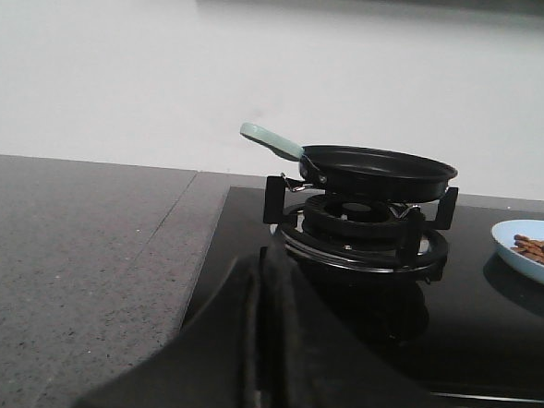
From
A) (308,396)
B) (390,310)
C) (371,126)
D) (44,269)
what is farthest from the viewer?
(371,126)

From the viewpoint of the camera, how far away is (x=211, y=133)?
28.70 inches

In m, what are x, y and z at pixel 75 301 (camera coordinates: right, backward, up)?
(-0.141, -0.330, -0.070)

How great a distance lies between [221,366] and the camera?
0.067 metres

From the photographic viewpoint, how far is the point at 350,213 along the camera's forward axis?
460 mm

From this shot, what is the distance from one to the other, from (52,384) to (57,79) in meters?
0.578

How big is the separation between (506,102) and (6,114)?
79.0 cm

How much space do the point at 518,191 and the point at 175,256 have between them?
2.006ft

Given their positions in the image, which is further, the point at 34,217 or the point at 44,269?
the point at 34,217

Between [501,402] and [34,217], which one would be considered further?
[34,217]

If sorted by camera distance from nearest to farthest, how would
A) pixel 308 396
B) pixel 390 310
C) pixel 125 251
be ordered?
1. pixel 308 396
2. pixel 390 310
3. pixel 125 251

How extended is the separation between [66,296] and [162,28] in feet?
1.568

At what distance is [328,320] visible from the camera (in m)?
0.088

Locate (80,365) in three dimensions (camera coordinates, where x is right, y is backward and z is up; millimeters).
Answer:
(-109, -264, -92)

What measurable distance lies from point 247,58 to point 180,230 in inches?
13.16

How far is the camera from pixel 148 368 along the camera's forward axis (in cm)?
6.6

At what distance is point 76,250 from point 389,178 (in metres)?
0.285

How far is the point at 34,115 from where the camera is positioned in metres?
0.718

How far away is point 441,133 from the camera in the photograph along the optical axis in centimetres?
73.1

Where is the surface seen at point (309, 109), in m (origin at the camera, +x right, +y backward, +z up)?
(0.060, -0.718, 0.151)

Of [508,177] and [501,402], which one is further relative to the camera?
[508,177]

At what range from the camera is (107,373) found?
260mm

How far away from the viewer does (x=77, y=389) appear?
0.246 meters
